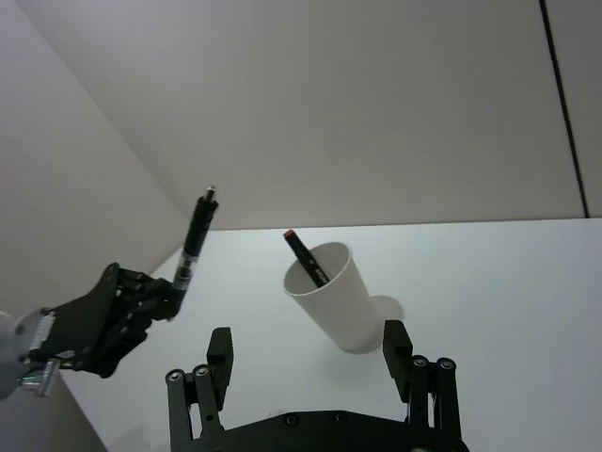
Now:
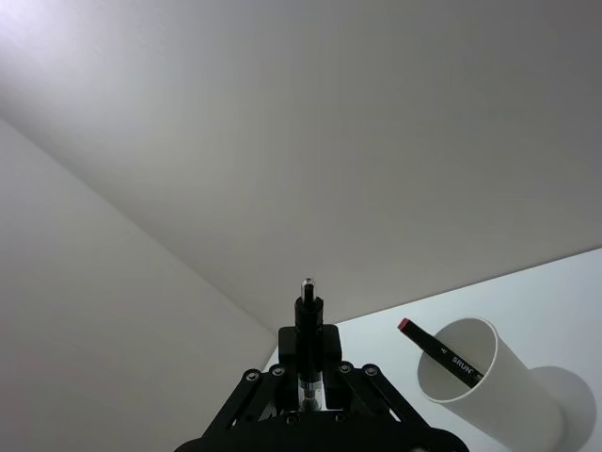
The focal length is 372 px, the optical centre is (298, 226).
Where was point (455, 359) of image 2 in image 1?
[318, 270]
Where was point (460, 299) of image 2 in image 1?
[351, 234]
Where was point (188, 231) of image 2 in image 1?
[127, 100]
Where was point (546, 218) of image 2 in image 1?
[433, 186]
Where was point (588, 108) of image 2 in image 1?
[486, 105]
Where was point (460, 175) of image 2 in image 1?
[380, 128]
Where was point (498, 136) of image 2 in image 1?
[417, 104]
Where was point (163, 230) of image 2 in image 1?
[100, 91]
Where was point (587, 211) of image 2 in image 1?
[461, 189]
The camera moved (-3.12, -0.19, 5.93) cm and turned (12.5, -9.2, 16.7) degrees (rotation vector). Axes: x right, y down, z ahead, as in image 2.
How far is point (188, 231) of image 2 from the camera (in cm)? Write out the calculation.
Same point in image 1: (127, 100)
Lens distortion: small
Corrected for the turn = (127, 100) rotated by (-12.5, 9.2, -16.7) degrees = (184, 230)
Parallax in x = 184 − 188 = -4 px, too small to triangulate
Depth ≈ 89.1 cm
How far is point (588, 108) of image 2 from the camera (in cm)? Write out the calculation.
Same point in image 1: (486, 105)
Lens distortion: small
Corrected for the turn = (486, 105) rotated by (-12.5, 9.2, -16.7) degrees = (518, 124)
Parallax in x = 518 − 588 = -70 px
Pixels from centre = 518 − 298 = 220 px
Depth = (focal length × move right − pixels from centre × move ahead) / parallax = (372 × (-3.12) − 220 × 5.93) / (-70) = (-1160.64 − 1304.6) / (-70) = -2465.24 / (-70) = 35.2 cm
